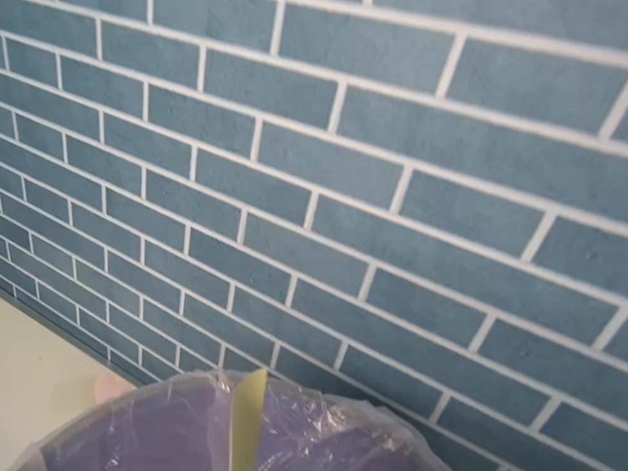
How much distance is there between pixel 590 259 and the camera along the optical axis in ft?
1.068

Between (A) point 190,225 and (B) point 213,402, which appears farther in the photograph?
(A) point 190,225

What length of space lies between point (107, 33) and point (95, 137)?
0.104 meters

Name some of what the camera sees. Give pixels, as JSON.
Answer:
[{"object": "yellow note", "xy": [243, 429]}]

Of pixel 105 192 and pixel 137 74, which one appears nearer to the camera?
pixel 137 74

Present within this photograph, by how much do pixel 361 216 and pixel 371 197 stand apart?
0.018m

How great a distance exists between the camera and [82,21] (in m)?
0.391

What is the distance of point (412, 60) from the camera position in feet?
1.036

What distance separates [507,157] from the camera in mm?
319

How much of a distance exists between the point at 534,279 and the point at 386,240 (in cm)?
10.1

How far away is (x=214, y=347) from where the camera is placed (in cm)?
48.7

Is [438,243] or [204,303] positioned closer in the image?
[438,243]

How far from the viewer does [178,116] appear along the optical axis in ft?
1.286

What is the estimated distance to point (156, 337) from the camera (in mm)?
521

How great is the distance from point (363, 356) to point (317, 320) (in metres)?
0.052

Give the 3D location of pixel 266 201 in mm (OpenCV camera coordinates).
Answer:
(-46, -28, 391)

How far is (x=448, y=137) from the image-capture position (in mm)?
325

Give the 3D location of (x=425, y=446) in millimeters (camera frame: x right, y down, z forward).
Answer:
(59, 110, 251)
